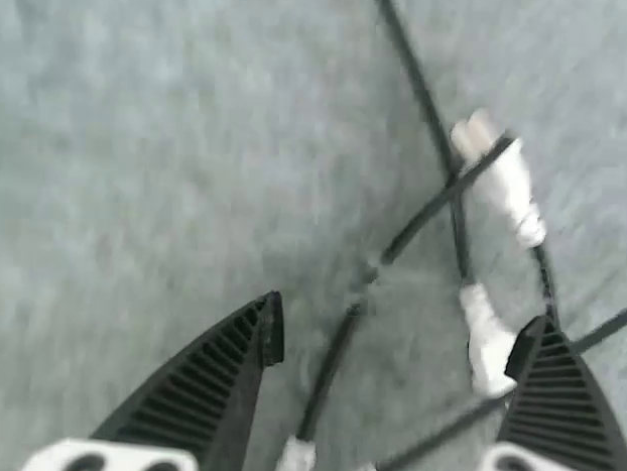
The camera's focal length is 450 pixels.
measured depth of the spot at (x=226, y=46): 162 mm
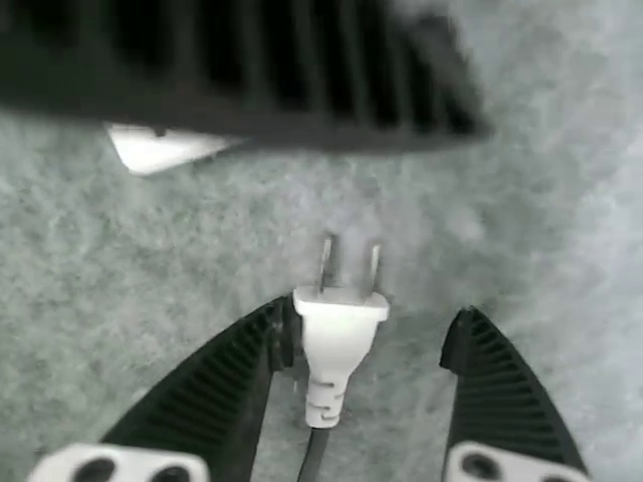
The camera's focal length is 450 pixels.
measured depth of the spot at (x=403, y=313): 132 mm
